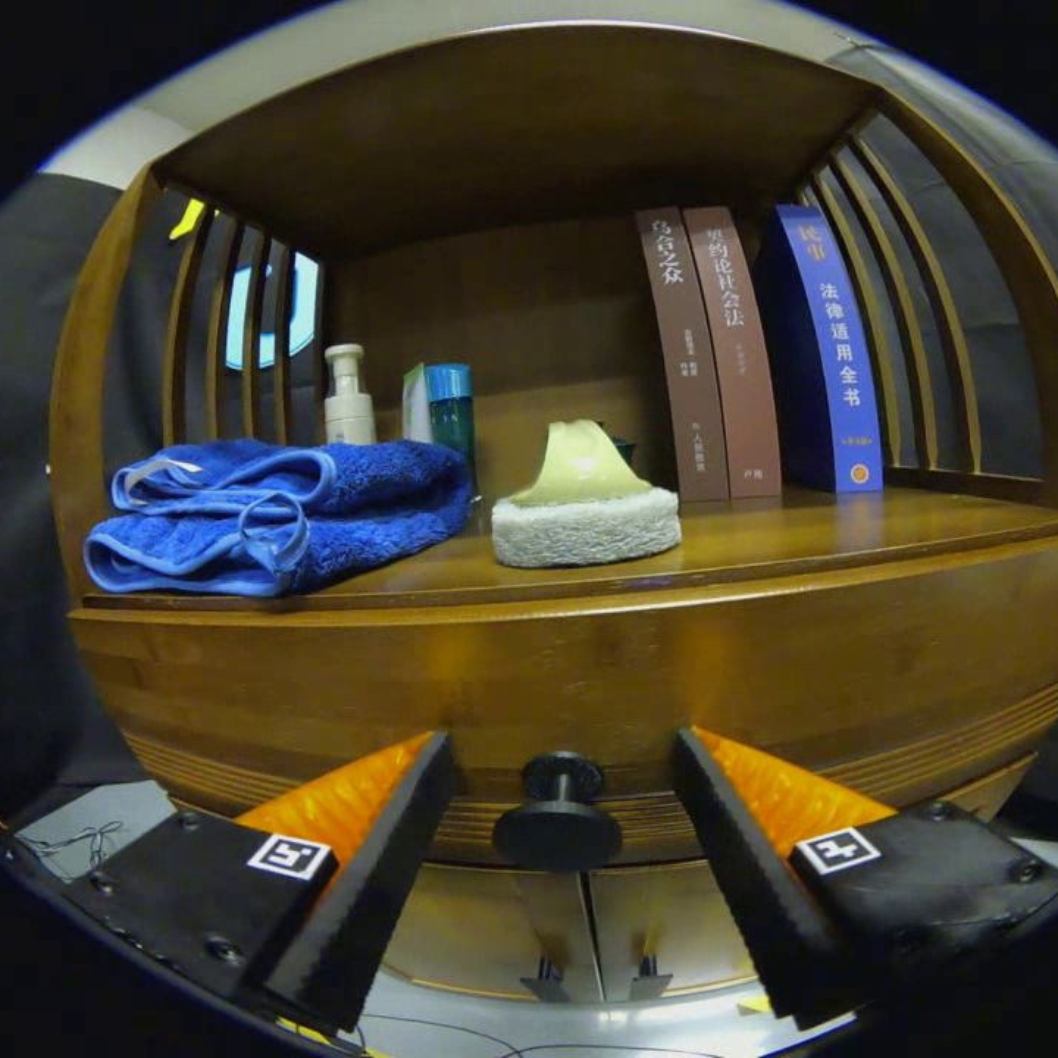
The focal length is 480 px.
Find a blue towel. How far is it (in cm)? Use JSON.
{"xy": [265, 519], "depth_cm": 15.5}
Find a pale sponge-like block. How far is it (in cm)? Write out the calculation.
Pixel: (604, 531)
Edges: (493, 536), (677, 521)
Span in pixels = √((677 − 493)² + (536 − 521)²) = 185 px
Physical span ≈ 6.7 cm
Depth = focal length × physical span ÷ span in pixels = 480 × 6.7 ÷ 185 = 17.4 cm
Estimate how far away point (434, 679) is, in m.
0.136
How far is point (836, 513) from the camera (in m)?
0.217
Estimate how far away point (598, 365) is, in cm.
45.5
